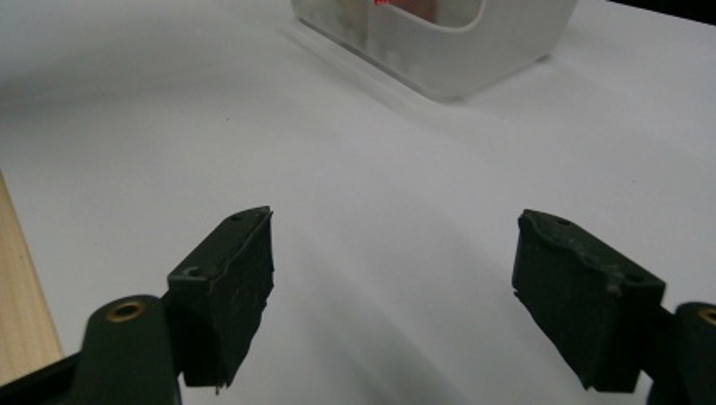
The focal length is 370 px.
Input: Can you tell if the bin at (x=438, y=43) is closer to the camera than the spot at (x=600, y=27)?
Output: yes
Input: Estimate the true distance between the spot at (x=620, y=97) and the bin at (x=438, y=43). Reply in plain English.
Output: Measured in 3D, the distance from the spot at (x=620, y=97) to the bin at (x=438, y=43) is 5.4 in.
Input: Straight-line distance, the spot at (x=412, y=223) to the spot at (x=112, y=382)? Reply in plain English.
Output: The actual distance between the spot at (x=412, y=223) and the spot at (x=112, y=382) is close to 5.7 in.
